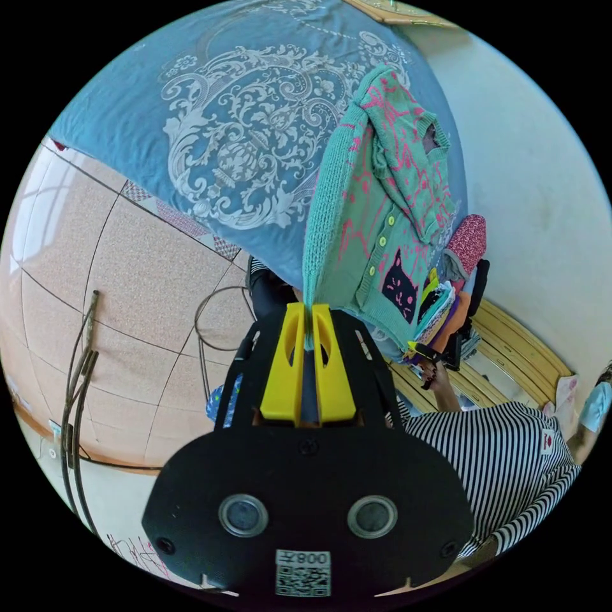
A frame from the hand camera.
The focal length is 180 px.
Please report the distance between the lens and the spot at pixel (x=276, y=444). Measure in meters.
0.048 m
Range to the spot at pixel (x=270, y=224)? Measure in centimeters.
34.2 cm
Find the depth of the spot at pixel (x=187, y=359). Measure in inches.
43.3 in
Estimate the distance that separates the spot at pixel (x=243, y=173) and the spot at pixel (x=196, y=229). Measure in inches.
26.3 in
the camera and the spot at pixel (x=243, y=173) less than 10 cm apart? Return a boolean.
False
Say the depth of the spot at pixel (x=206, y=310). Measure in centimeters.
100.6 cm
